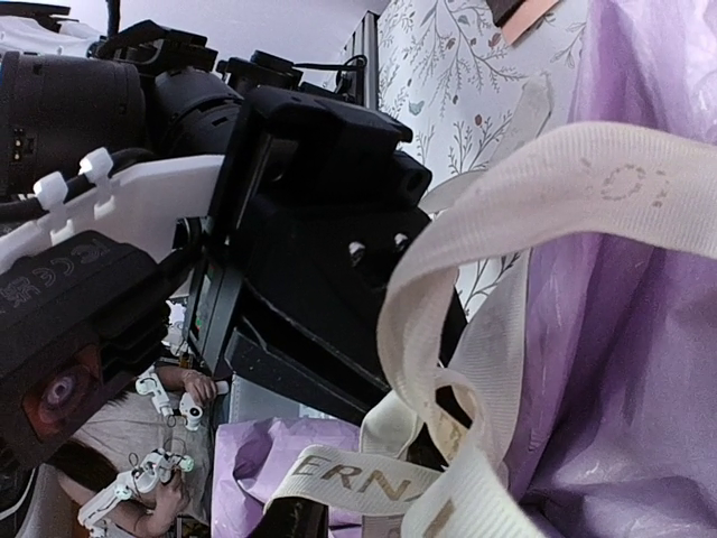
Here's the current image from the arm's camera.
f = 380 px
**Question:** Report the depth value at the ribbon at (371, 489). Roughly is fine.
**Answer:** 7 cm or so.

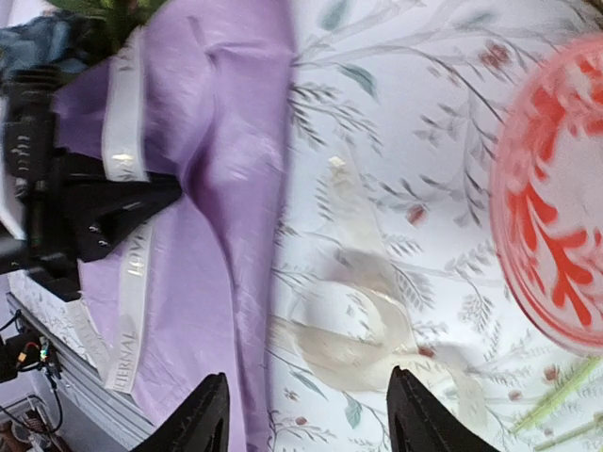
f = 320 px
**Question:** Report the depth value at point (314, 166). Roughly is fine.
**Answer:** 17 cm or so.

